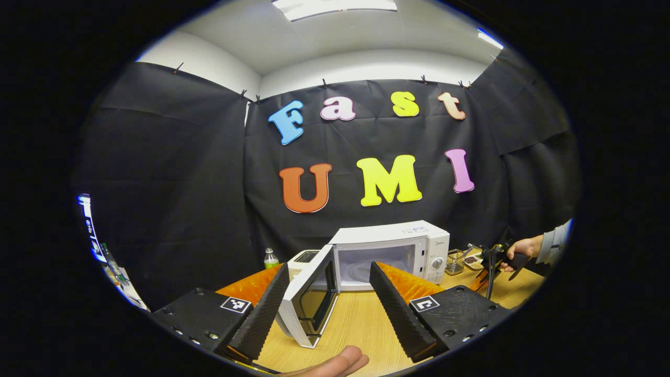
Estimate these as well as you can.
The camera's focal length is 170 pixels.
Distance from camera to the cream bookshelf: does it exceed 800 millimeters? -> No cream bookshelf in view, so I can't say.
How far back from the lens is the microwave? -> 551 millimeters
Give the depth of point column 246, row 269 relative to the camera. -> 780 millimeters
